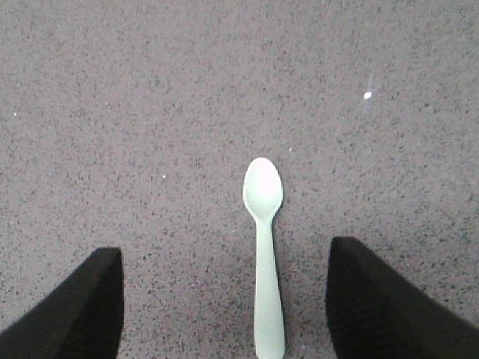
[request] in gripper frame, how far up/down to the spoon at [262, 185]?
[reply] Shift 0.108 m down.
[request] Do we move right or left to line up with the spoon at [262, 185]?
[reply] The answer is right.
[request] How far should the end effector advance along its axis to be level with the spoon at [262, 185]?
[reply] Close to 0.274 m.
